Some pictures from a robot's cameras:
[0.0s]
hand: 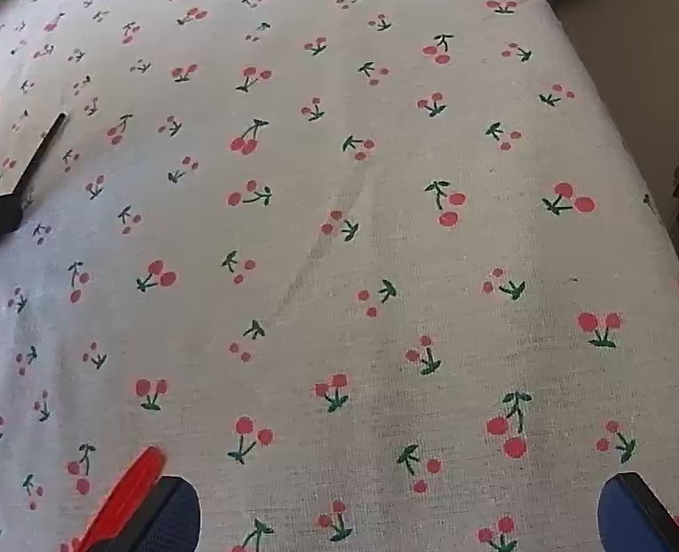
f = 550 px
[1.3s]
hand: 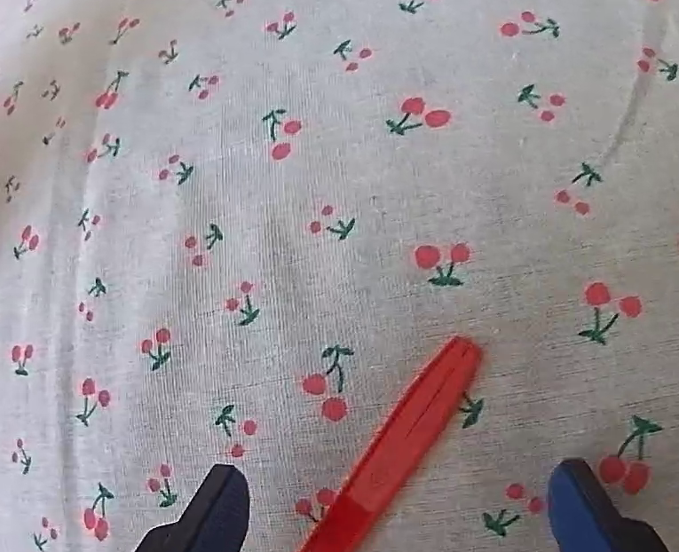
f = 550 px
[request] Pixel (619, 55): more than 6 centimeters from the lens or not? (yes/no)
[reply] Yes.
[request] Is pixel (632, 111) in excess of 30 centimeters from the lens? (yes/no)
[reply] No.
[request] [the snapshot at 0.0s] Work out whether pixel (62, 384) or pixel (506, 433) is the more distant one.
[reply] Pixel (62, 384).
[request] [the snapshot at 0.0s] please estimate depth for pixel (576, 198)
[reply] Around 17.0 centimeters.
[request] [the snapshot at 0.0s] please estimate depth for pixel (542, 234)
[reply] Around 16.8 centimeters.
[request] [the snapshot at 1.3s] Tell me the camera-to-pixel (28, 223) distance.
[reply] Around 19.1 centimeters.
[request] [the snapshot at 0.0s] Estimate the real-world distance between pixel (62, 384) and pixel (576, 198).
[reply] Around 20.2 centimeters.
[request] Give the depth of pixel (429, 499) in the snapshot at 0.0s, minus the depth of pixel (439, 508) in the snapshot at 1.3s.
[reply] 2.7 centimeters.
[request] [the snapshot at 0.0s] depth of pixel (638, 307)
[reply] Around 15.1 centimeters.
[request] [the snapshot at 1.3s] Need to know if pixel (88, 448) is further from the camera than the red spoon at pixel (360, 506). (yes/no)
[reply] Yes.
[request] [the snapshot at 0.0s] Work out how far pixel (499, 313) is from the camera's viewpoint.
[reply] Around 16.1 centimeters.
